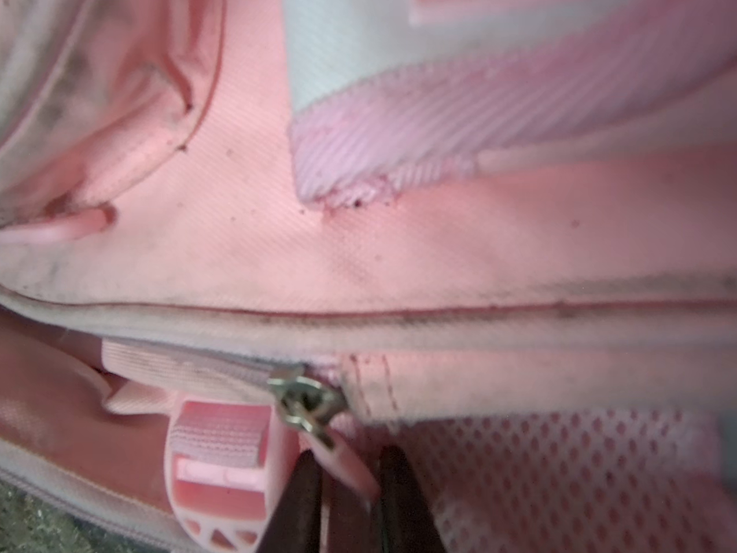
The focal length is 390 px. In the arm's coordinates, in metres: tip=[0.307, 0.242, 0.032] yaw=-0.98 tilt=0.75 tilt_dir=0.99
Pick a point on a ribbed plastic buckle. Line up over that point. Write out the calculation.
Ribbed plastic buckle: at (217, 482)
Where the gripper would land: (342, 468)
Gap right in the picture ~ -0.025 m
Gap up in the picture ~ -0.001 m
Picture right, in the arm's axes = (cos(yaw), sin(yaw)) = (cos(-0.98), sin(-0.98)) = (0.557, -0.830)
Picture up, in the arm's axes = (-sin(yaw), cos(yaw)) = (0.830, 0.557)
Move = gap right * picture right + gap up * picture up = -0.025 * (0.557, -0.830) + (-0.001) * (0.830, 0.557) = (-0.015, 0.020) m
Goal = tip + move = (0.307, 0.242) + (-0.015, 0.020) = (0.292, 0.262) m
Length of the move = sqrt((-0.015)**2 + 0.020**2) = 0.025 m
Lined up already (within 0.02 m)? 0.025 >= 0.02, so no
